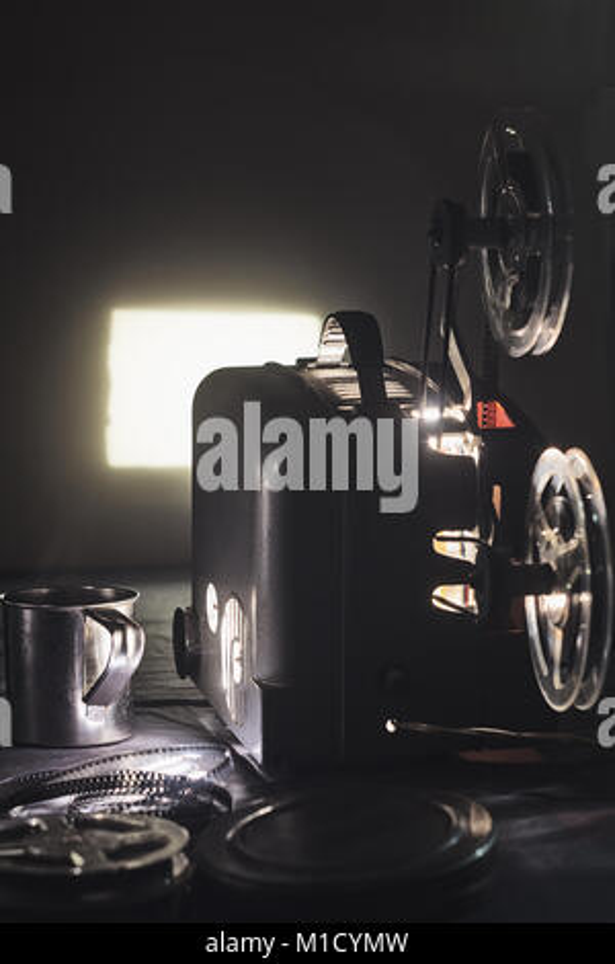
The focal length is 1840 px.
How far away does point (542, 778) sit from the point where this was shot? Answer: about 94.5cm
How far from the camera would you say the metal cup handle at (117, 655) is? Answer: about 93.2cm
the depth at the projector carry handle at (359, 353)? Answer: about 99.1cm
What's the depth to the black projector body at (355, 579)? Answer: about 94.9cm
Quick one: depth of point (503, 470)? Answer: about 95.6cm
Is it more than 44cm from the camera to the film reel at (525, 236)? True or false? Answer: true
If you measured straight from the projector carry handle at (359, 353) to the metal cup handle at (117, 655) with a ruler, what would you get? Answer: about 20.8cm
